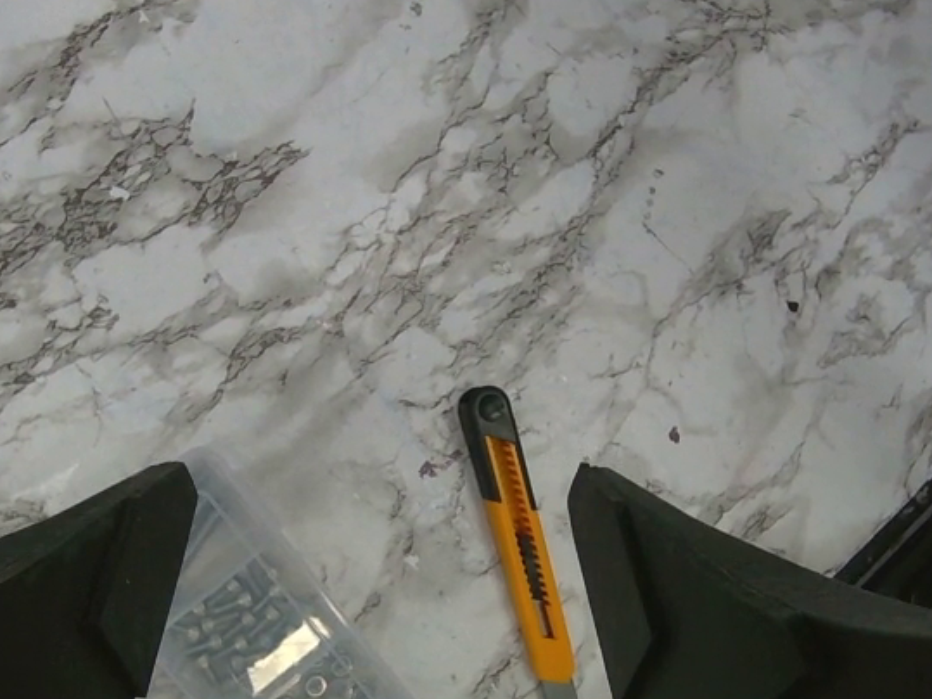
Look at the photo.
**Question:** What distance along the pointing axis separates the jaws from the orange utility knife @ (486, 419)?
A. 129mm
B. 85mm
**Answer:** A

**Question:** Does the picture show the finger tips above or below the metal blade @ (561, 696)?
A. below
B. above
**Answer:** B

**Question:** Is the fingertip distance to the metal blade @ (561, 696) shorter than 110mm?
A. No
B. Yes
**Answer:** A

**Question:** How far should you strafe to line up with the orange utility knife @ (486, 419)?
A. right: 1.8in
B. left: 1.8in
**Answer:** A

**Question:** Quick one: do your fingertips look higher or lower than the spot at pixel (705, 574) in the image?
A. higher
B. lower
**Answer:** A

